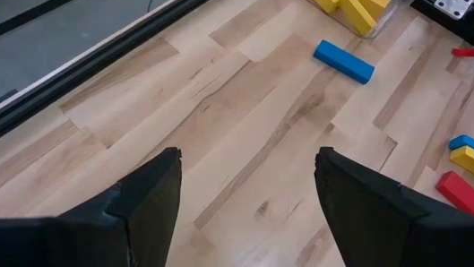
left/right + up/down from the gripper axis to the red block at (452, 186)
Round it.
Right by 0.28 m and down by 0.16 m.
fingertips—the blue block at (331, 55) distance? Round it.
0.38 m.
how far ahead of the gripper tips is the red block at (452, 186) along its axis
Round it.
0.21 m.
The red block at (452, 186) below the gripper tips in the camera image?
Yes.
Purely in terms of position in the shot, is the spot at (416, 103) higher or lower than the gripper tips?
Higher.
